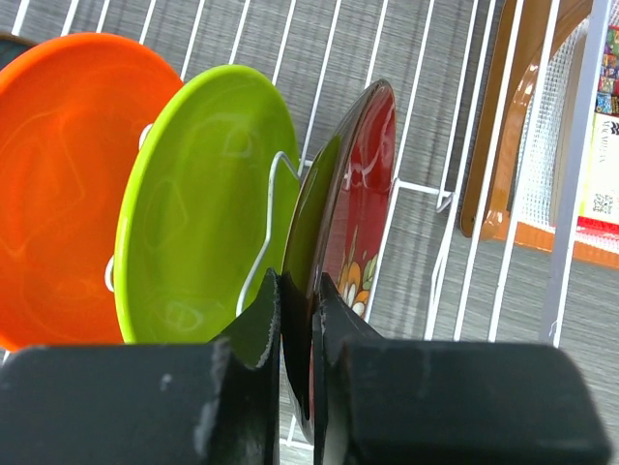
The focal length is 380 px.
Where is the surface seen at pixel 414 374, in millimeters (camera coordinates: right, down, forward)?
(9, 12, 33)

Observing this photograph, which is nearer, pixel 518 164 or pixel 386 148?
pixel 386 148

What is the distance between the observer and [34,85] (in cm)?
13.0

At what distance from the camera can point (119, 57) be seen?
16.0 centimetres

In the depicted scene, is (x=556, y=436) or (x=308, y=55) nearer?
(x=556, y=436)

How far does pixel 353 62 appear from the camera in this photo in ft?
0.884

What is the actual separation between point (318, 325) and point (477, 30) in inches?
10.84

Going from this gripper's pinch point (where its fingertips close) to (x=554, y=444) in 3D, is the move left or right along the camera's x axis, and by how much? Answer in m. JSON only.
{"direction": "right", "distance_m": 0.023}

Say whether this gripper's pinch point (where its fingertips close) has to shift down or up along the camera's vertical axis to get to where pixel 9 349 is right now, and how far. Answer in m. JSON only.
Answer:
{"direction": "down", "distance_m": 0.024}

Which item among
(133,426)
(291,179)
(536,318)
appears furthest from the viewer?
(536,318)

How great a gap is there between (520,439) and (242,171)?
165mm

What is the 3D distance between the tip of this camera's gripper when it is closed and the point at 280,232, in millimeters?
74

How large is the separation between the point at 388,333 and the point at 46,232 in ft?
0.665

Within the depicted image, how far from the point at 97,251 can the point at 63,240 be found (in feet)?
0.061

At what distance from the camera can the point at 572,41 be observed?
0.235 metres

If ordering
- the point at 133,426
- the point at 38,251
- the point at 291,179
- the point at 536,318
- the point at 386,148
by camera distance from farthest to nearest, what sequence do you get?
the point at 536,318
the point at 291,179
the point at 386,148
the point at 38,251
the point at 133,426

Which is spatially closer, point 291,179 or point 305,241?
point 305,241

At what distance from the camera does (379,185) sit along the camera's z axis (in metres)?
0.202

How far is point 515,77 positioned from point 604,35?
6.9 centimetres

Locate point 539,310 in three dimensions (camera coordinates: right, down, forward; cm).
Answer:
(15.9, 5.3, 26.1)

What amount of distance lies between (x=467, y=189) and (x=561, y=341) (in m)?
0.124

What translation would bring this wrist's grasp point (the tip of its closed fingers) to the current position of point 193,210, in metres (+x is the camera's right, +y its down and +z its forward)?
(-0.043, -0.028, 0.001)

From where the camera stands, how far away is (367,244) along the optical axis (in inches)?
8.36

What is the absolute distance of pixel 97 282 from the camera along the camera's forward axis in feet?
0.573

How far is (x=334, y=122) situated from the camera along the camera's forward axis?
266 mm

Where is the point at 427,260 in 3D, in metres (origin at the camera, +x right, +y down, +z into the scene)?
(0.081, 0.018, 0.261)

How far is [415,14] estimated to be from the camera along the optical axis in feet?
0.896
